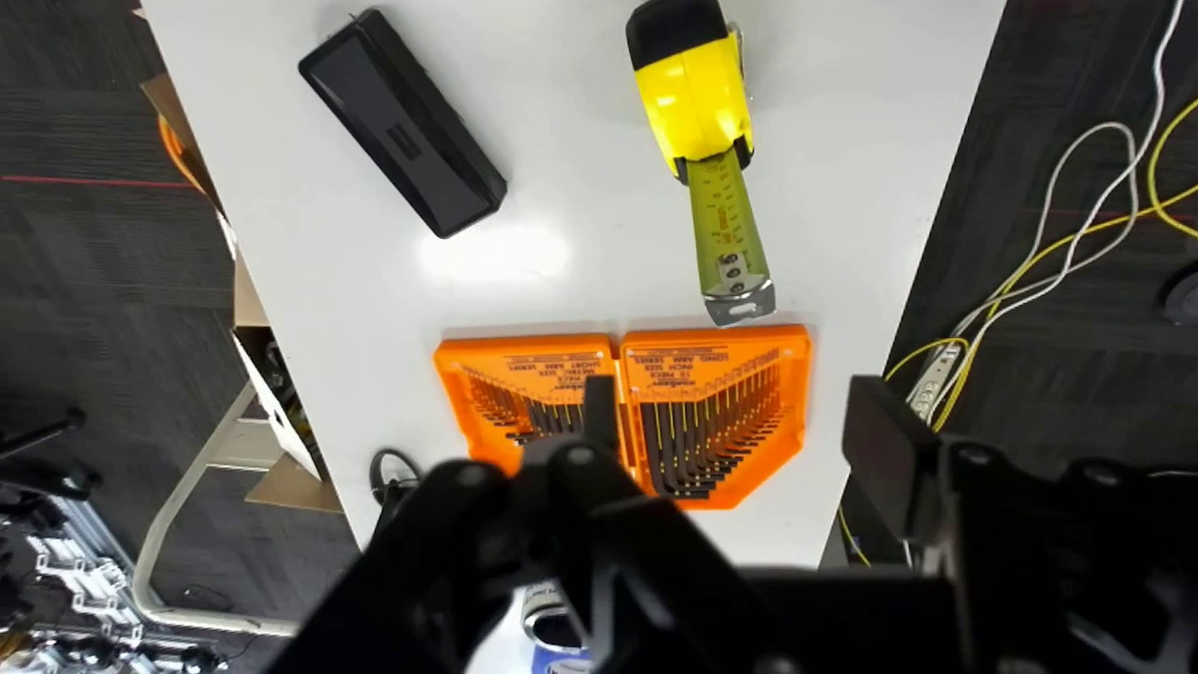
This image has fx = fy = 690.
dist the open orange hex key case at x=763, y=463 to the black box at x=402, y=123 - 35.9 centimeters
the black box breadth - 5.2 centimeters
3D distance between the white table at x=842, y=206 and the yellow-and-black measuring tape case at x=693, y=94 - 15.6 centimeters
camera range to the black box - 37.1 centimeters
